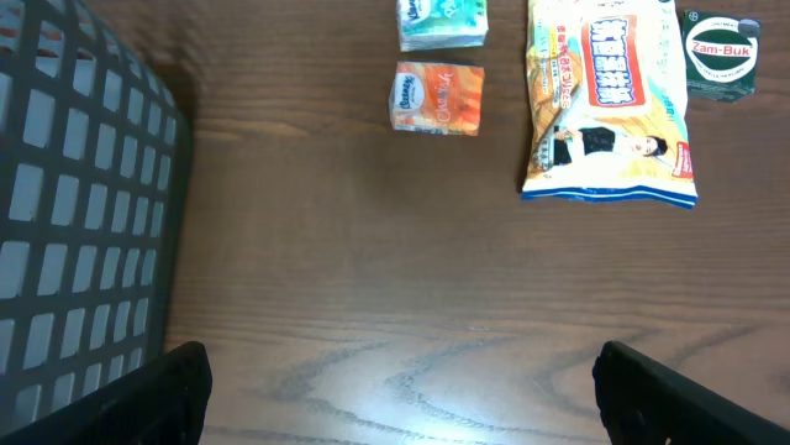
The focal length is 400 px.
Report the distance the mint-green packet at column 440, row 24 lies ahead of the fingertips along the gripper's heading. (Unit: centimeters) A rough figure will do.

~30 centimeters.

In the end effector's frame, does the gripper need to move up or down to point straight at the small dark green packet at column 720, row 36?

Up.

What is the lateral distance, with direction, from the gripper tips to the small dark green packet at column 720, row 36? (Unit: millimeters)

Right by 261 millimeters.

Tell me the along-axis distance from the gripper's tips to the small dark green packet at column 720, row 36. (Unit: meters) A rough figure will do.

~0.29 meters.

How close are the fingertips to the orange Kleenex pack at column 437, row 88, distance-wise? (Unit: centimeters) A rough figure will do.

~27 centimeters.

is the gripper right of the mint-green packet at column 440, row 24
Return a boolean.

False

